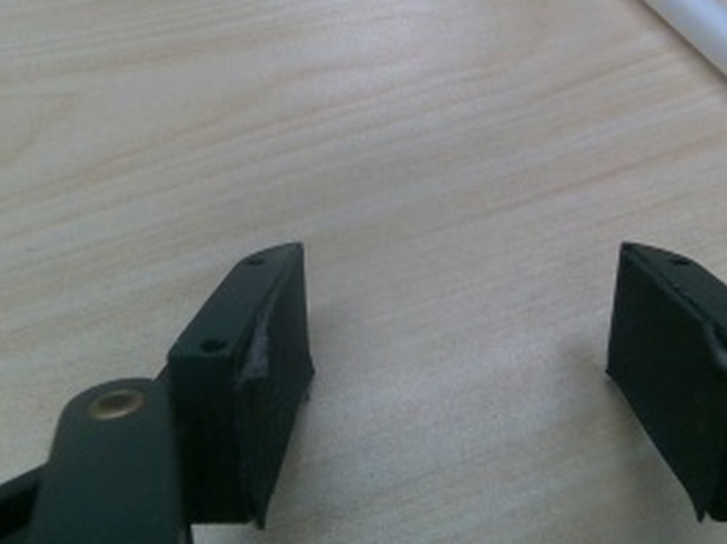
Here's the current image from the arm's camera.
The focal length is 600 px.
pixel (x=230, y=285) range from camera (centimeters):
8.2
pixel (x=551, y=225) range from camera (centimeters):
12.8
pixel (x=53, y=374) range from camera (centimeters):
11.3
pixel (x=650, y=465) range from camera (centimeters):
10.3
pixel (x=302, y=67) range from camera (centimeters):
15.1
pixel (x=523, y=164) range from camera (centimeters):
13.6
